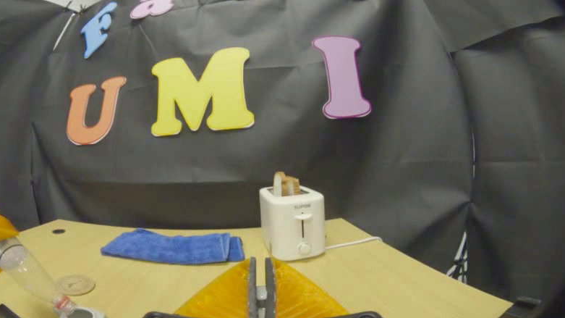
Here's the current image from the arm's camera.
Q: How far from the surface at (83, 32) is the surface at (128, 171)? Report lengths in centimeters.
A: 93.4 centimeters.
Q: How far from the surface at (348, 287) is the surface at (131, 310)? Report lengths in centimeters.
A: 38.0 centimeters.
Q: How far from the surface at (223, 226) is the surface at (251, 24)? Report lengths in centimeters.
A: 81.2 centimeters.
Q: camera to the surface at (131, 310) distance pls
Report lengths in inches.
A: 9.9 inches.
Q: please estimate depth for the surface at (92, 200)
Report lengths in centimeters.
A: 71.6 centimeters.
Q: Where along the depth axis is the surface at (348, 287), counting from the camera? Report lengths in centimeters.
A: 35.4 centimeters.
